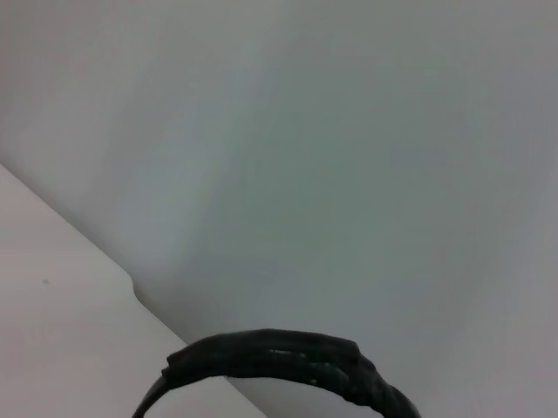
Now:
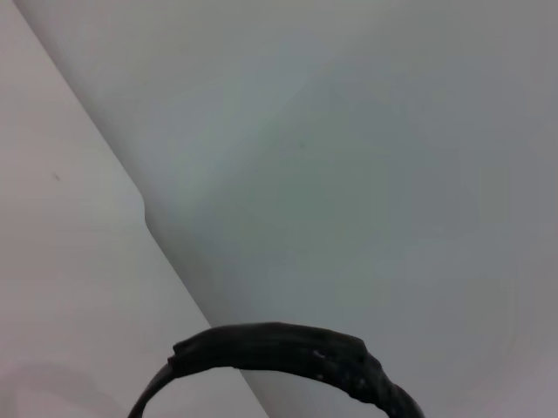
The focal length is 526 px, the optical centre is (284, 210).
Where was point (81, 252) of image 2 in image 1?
[75, 335]
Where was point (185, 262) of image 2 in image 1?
[179, 318]
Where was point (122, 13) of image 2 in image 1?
[70, 127]
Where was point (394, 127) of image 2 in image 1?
[304, 141]
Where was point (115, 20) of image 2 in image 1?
[66, 134]
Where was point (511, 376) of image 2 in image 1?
[463, 318]
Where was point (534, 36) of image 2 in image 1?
[383, 27]
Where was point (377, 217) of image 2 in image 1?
[316, 221]
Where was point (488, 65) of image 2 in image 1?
[357, 64]
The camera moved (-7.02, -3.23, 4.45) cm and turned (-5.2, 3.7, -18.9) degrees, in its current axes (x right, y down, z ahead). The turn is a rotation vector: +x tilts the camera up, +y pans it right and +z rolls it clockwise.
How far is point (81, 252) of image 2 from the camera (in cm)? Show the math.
Same point in image 1: (75, 335)
Lens distortion: small
Corrected for the turn = (75, 335) rotated by (5.2, -3.7, 18.9) degrees = (15, 208)
Parallax in x = 15 − 81 = -66 px
Pixels from centre = 15 − 284 = -269 px
Depth = (focal length × move right − pixels from centre × move ahead) / parallax = (526 × (-7.02) − (-269) × 4.45) / (-66) = (-3692.52 − (-1197.05)) / (-66) = -2495.47 / (-66) = 37.8 cm
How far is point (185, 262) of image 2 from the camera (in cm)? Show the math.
Same point in image 1: (179, 318)
Lens distortion: small
Corrected for the turn = (179, 318) rotated by (5.2, -3.7, 18.9) degrees = (123, 226)
Parallax in x = 123 − 185 = -62 px
Pixels from centre = 123 − 284 = -161 px
Depth = (focal length × move right − pixels from centre × move ahead) / parallax = (526 × (-7.02) − (-161) × 4.45) / (-62) = (-3692.52 − (-716.45)) / (-62) = -2976.07 / (-62) = 48.0 cm
